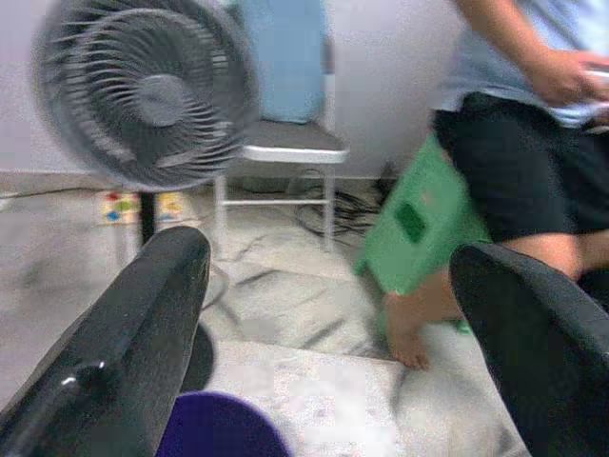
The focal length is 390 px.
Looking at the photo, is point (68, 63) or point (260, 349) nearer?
point (68, 63)

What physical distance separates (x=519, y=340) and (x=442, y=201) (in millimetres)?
993

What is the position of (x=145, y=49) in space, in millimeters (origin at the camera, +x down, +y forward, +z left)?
(-222, 472, 198)

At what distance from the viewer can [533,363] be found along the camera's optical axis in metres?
0.071

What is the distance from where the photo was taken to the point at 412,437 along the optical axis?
0.930 m

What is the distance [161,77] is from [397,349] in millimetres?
900

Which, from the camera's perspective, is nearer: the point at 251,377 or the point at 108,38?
the point at 108,38

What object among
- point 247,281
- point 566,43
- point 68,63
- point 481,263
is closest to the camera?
point 481,263

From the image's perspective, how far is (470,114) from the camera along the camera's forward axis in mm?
865

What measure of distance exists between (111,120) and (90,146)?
4.3 cm

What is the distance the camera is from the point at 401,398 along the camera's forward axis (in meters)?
1.008

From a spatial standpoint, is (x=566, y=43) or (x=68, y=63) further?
(x=566, y=43)

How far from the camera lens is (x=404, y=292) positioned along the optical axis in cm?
109.7

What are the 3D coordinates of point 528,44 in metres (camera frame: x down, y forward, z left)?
(-0.344, 0.713, -0.409)

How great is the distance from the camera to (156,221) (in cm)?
72.7

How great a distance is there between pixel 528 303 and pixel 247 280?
1.160 meters

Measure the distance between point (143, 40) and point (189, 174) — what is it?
17.9cm

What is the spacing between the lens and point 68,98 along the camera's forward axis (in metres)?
0.464

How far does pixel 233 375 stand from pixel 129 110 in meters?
0.676

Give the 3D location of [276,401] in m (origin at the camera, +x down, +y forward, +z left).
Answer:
(0.405, 0.918, 0.073)

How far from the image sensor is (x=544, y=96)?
2.441 feet

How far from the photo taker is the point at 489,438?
985mm

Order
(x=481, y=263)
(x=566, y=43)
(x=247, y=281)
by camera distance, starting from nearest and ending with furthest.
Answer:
(x=481, y=263) < (x=566, y=43) < (x=247, y=281)
